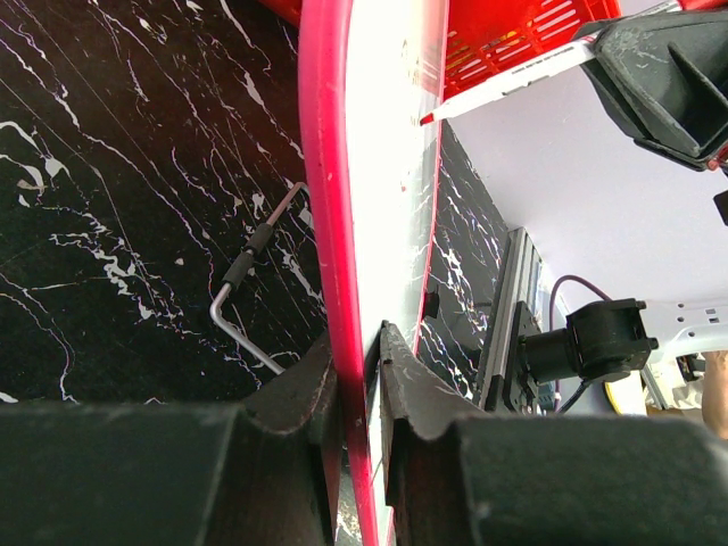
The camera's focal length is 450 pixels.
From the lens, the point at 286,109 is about 37.0 centimetres away.
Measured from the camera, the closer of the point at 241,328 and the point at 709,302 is the point at 241,328.
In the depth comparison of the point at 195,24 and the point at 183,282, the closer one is the point at 183,282.
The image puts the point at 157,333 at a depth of 22.5 centimetres.
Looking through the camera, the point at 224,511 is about 3.6 centimetres away.
